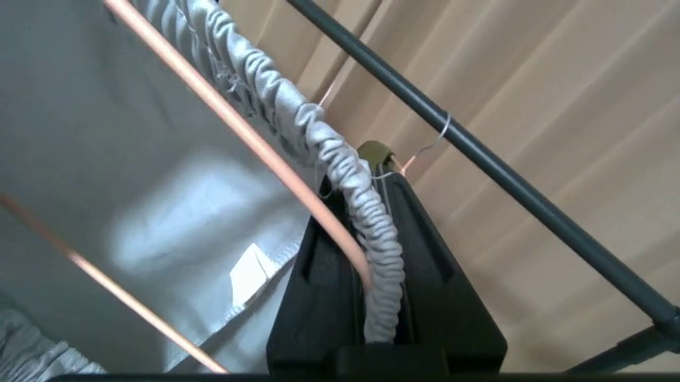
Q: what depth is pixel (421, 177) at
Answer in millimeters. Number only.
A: 659
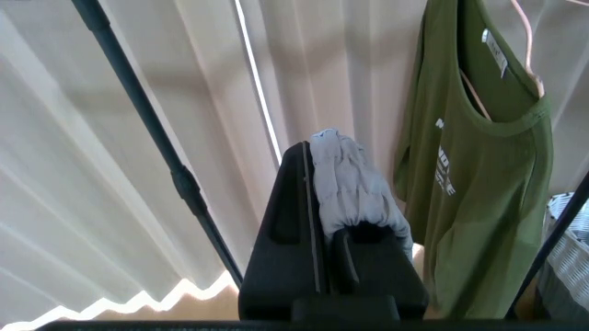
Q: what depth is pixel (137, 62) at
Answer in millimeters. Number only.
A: 553
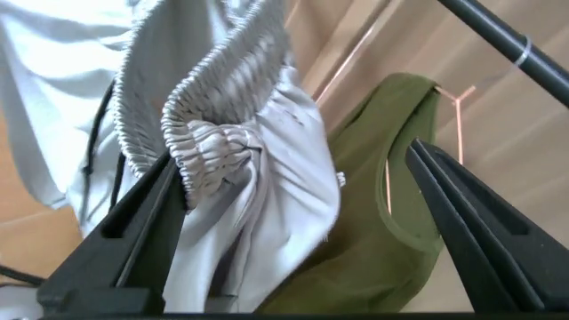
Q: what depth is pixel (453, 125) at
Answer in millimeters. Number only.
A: 566
